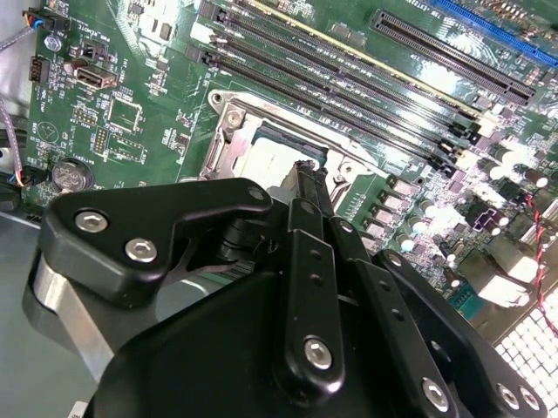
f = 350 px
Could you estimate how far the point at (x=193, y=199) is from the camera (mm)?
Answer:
Around 95mm.
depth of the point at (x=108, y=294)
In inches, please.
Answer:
The depth is 2.7in.
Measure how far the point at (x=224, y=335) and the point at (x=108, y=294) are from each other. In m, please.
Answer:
roughly 0.025m
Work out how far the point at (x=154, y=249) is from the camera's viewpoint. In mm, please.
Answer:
Maybe 74mm.
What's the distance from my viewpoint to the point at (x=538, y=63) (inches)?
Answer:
I'd estimate 6.8in.
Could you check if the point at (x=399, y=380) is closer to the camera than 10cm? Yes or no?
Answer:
Yes.
